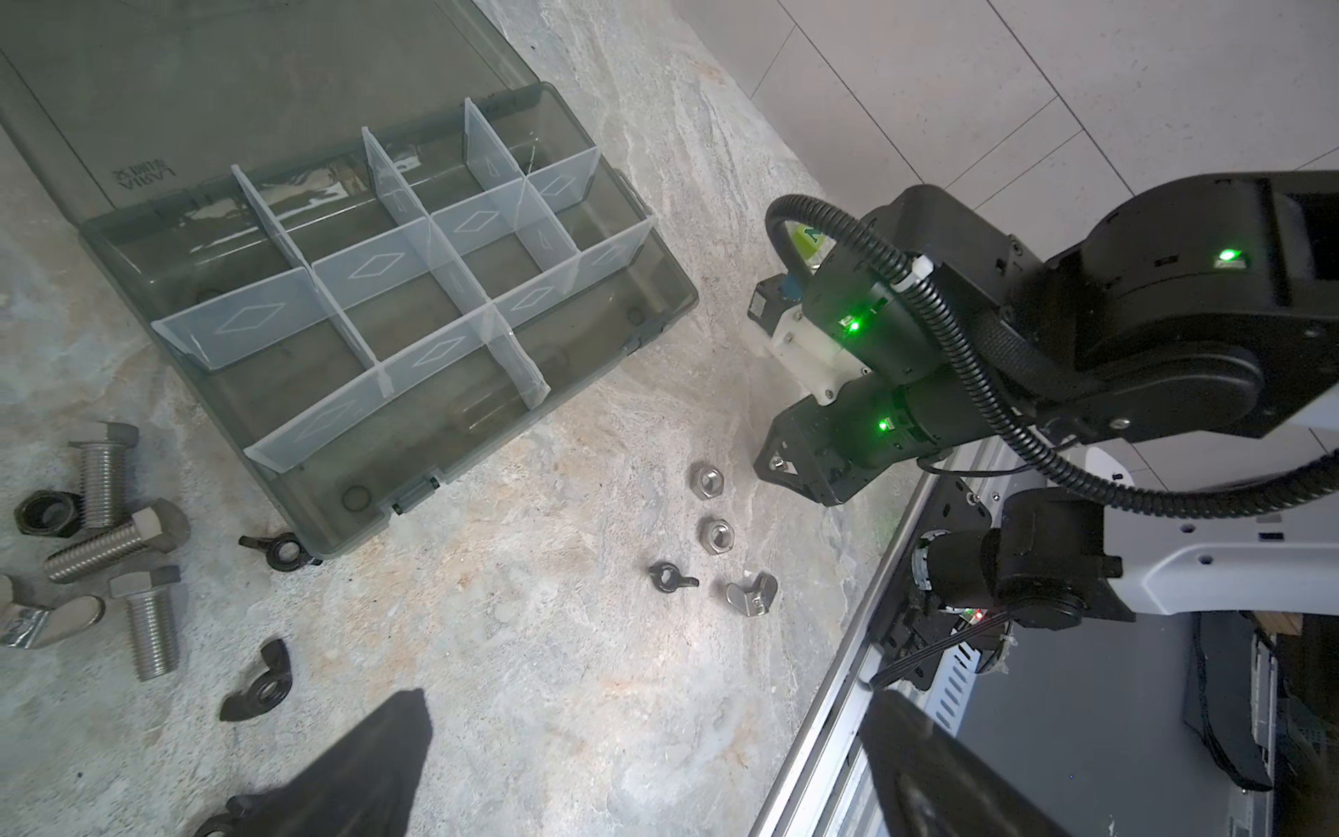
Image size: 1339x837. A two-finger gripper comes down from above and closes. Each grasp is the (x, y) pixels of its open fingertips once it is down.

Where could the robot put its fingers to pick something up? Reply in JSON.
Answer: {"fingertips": [[109, 641], [203, 610]]}

